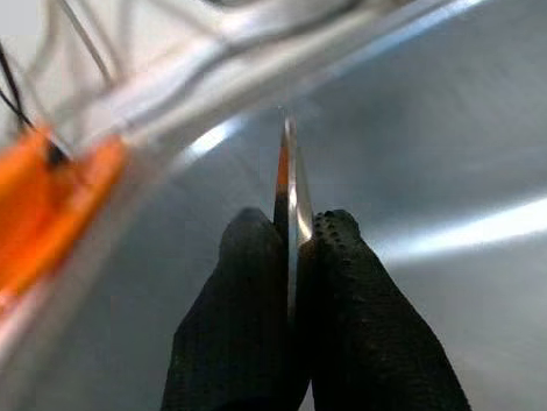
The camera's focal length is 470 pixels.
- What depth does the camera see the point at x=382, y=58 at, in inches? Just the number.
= 11.5
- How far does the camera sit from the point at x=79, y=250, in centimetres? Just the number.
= 31.5
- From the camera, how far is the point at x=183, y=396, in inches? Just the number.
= 2.3
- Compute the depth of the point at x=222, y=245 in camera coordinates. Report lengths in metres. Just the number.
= 0.084
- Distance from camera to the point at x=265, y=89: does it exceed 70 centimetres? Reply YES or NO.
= NO
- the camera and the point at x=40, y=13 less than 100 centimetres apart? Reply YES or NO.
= YES
